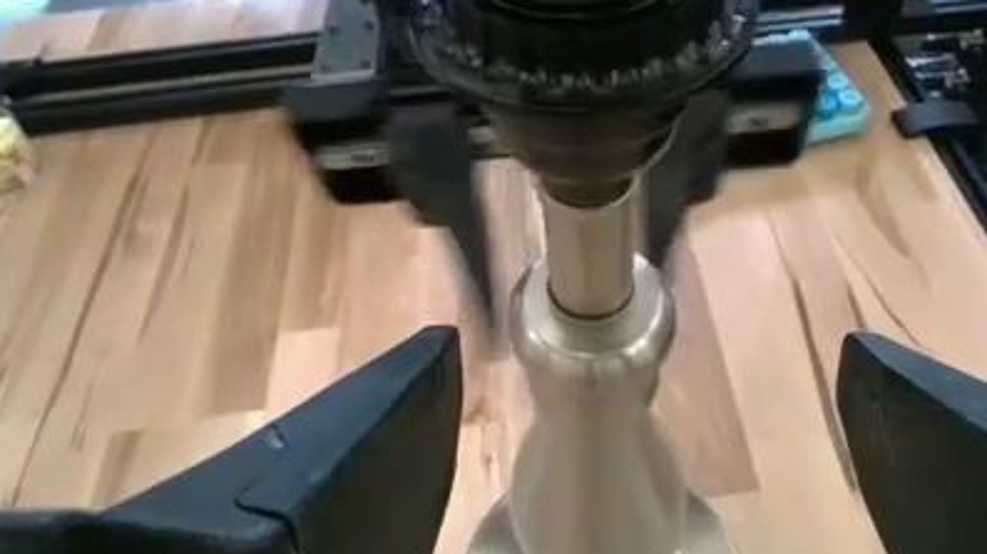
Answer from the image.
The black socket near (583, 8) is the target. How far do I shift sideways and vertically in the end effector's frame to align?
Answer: Left: 0.2 in; up: 1.6 in
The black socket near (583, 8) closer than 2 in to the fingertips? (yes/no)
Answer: No
